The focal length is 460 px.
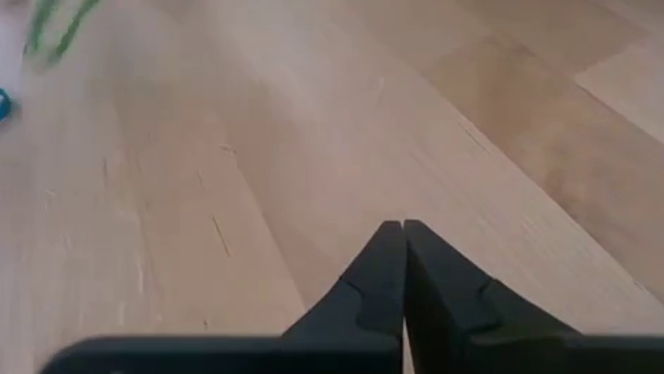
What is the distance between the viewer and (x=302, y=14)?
270 millimetres

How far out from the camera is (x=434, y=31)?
9.05 inches

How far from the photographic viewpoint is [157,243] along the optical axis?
189mm

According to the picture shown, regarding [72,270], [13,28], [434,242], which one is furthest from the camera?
[13,28]

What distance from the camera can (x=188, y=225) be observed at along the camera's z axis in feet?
0.628

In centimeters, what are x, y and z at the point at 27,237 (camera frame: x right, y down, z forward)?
(-13.4, 2.2, 20.9)

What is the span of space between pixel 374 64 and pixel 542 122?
8.7 cm

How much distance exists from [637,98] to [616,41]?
37 mm

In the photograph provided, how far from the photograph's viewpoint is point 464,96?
19.7 cm

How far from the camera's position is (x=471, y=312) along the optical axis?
64mm

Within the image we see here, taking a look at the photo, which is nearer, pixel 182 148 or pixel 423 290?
pixel 423 290

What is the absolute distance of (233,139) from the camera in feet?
0.711

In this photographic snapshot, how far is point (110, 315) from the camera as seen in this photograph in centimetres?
17.3

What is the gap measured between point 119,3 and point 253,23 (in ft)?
0.416

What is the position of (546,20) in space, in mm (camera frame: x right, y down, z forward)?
(105, -82, 215)

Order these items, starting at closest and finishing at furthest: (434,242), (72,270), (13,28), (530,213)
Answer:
(434,242)
(530,213)
(72,270)
(13,28)

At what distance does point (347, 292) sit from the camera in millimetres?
69

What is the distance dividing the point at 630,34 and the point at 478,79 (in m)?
0.072

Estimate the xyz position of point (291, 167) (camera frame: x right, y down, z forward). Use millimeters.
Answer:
(-17, -9, 197)

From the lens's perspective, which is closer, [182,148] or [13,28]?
[182,148]

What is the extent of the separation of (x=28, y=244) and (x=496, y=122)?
0.682 ft

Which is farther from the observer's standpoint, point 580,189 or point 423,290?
point 580,189

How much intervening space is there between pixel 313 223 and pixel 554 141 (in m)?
0.098
